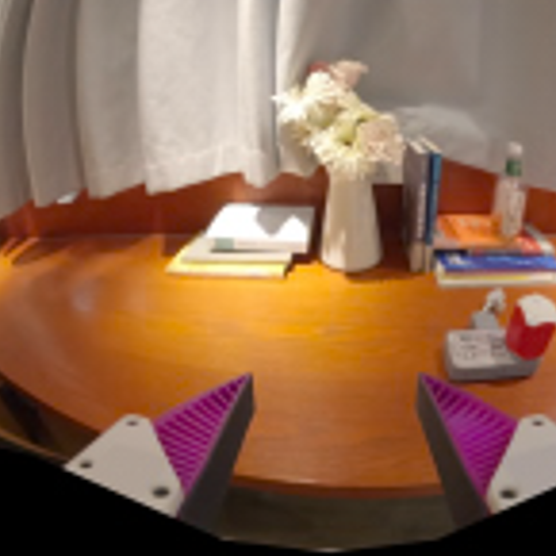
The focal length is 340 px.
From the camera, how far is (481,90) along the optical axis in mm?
548

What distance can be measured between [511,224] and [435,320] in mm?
268

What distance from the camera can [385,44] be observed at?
54.0cm

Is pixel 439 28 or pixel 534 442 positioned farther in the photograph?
pixel 439 28

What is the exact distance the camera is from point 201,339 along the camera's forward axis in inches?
21.41

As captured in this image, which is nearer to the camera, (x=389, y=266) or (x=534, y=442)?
(x=534, y=442)

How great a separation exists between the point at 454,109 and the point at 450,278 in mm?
379

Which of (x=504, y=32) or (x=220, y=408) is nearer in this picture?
(x=220, y=408)

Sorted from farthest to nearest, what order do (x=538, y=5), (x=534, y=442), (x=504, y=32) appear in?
(x=504, y=32) → (x=538, y=5) → (x=534, y=442)

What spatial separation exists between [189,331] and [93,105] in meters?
0.585

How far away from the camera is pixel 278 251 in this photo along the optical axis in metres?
0.689

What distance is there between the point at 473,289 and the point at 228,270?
19.17 inches

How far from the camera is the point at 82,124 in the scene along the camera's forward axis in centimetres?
66.5

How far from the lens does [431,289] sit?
56.6cm

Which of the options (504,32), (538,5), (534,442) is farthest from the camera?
(504,32)

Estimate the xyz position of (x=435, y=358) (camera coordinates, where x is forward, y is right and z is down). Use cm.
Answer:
(43.1, 21.8, 11.9)

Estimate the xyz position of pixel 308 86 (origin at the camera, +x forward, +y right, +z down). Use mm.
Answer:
(506, 43, -326)

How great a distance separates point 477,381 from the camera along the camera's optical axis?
377 millimetres

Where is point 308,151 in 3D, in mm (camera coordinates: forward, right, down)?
(565, 50, -224)

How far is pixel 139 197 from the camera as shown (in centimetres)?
90.5

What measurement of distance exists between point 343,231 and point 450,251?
0.223 meters

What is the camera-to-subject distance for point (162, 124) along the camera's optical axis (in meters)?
0.622

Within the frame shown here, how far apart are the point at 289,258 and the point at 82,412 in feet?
1.608
